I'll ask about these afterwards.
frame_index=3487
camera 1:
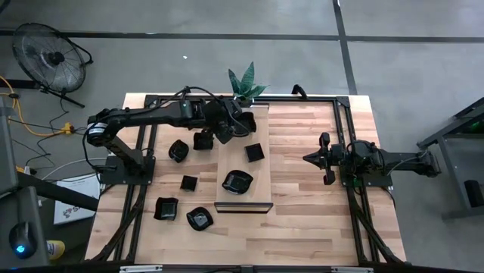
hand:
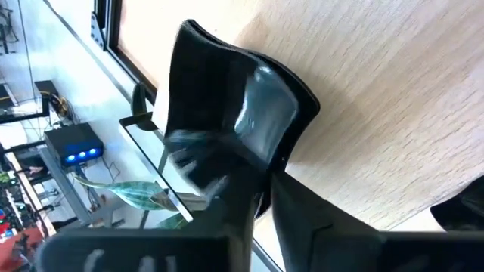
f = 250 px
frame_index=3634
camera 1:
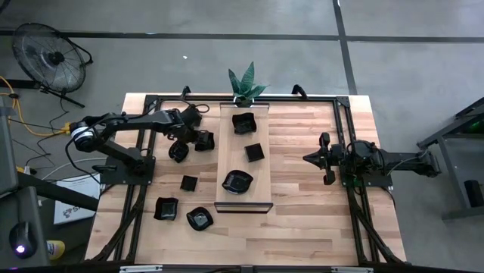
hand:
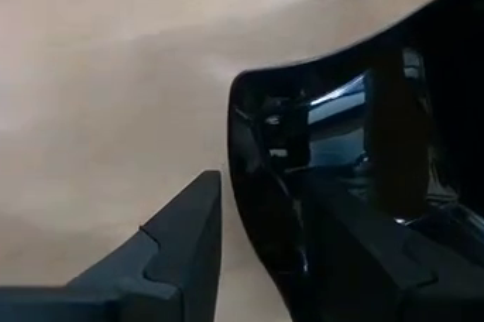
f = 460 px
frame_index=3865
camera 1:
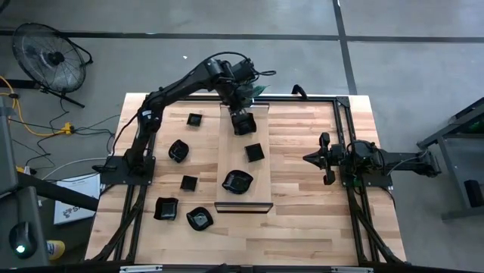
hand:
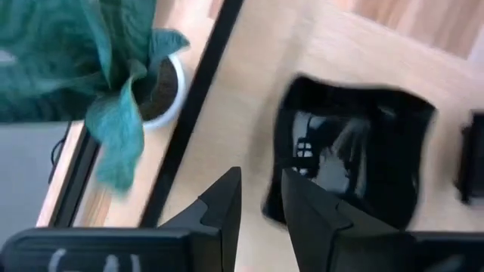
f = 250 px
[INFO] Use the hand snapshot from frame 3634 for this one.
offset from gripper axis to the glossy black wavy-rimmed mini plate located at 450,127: 0.057 m to the right, 0.006 m up
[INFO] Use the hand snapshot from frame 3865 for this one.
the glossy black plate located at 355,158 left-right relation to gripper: right
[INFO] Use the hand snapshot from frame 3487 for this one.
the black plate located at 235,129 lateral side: left
